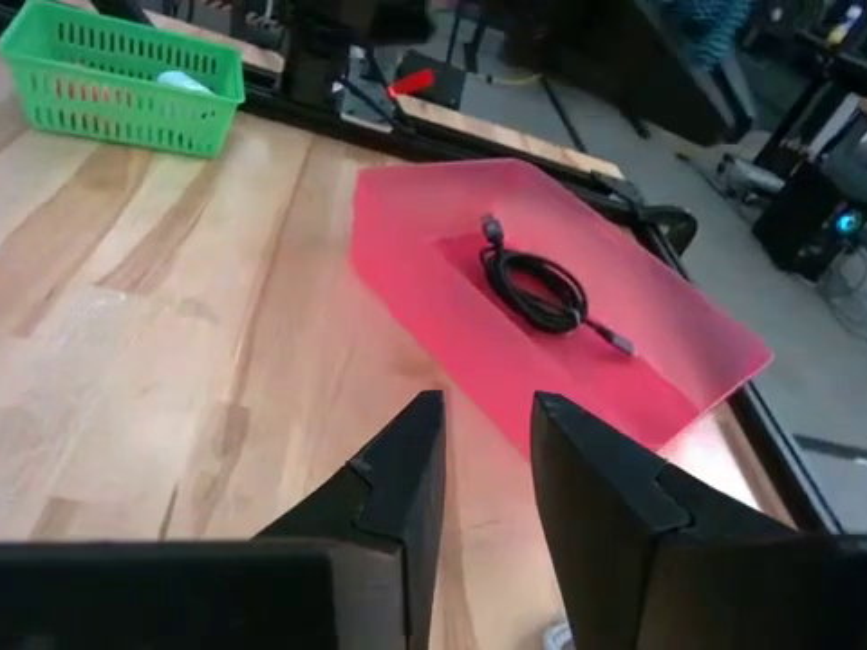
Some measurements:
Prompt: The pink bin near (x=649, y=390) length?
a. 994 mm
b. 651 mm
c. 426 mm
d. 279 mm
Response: d. 279 mm

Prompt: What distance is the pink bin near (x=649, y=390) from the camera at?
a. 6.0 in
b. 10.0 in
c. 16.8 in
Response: c. 16.8 in

